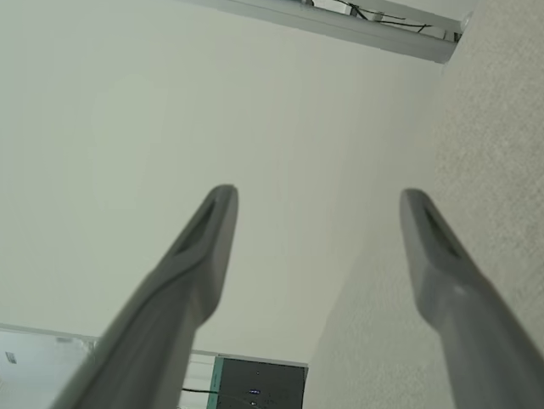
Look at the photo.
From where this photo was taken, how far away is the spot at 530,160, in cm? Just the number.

19.8

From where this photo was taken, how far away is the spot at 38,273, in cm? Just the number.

110.4

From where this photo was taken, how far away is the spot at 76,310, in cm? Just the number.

119.5

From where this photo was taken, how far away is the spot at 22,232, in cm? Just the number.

101.0

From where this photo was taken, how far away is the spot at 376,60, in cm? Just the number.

65.1

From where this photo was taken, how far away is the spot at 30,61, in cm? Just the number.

73.0

